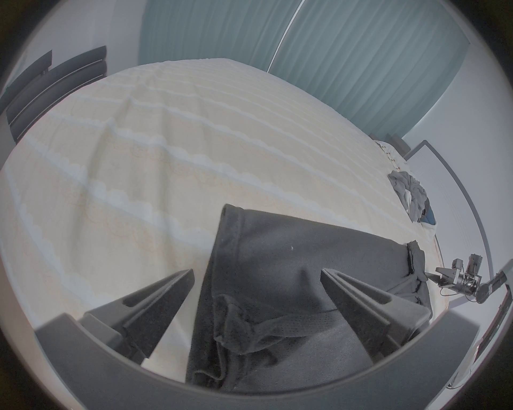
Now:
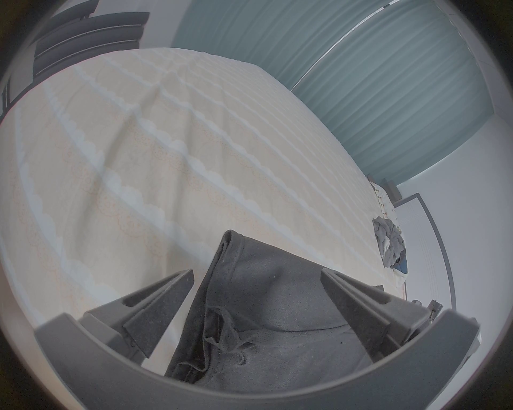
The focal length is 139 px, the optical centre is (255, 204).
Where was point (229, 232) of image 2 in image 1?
[224, 207]
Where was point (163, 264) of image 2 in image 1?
[158, 259]
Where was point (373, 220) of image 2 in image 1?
[389, 175]
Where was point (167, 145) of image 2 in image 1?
[146, 143]
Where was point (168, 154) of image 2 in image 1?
[148, 150]
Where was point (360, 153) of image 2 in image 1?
[356, 113]
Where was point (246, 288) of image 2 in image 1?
[260, 269]
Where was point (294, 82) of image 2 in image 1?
[268, 62]
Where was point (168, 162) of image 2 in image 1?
[148, 157]
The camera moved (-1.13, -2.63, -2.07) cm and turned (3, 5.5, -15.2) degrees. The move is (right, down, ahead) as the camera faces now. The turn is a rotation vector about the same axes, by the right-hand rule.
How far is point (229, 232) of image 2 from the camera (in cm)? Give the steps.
Match in image 1: (224, 207)
Lens distortion: small
With the camera's turn undone = (224, 207) rotated by (-3, -5.5, 15.2) degrees = (209, 204)
Disparity in y = 204 - 232 = -28 px
Pixels from centre = 204 - 204 = 0 px
Depth = (focal length * move down - pixels from centre * move ahead) / disparity = (139 * (-2.63) - 0 * (-2.07)) / (-28) = (-365.57 - 0) / (-28) = -365.57 / (-28) = 13.1 cm
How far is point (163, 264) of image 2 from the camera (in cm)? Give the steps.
Match in image 1: (158, 259)
Lens distortion: too large to triangulate
Estimated depth ≈ 9.5 cm
